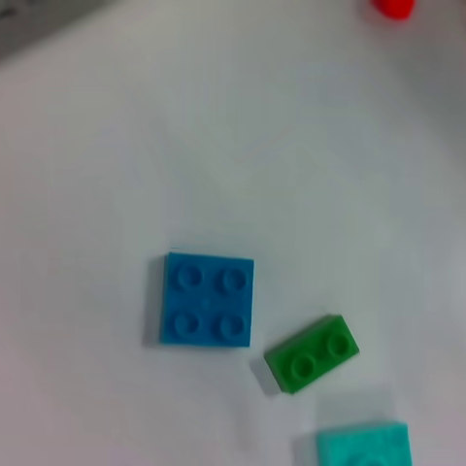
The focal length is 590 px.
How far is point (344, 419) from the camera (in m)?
0.22
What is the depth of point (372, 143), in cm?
23.8
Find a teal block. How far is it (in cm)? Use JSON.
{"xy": [363, 446], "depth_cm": 21.8}
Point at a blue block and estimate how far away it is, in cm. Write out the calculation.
Location: (207, 298)
Edges: (203, 347), (211, 256)
Span in the image = √((211 − 203)² + (347 − 256)²) = 91 px
True span ≈ 3.2 cm
Distance from the camera = focal length × true span / span in the image = 590 × 3.2 / 91 = 20.7 cm
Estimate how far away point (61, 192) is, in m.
0.20
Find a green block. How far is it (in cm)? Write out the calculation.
Location: (312, 353)
Edges: (274, 376), (349, 330)
Span in the image = √((349 − 274)² + (376 − 330)²) = 88 px
True span ≈ 3.2 cm
Distance from the camera = focal length × true span / span in the image = 590 × 3.2 / 88 = 21.5 cm
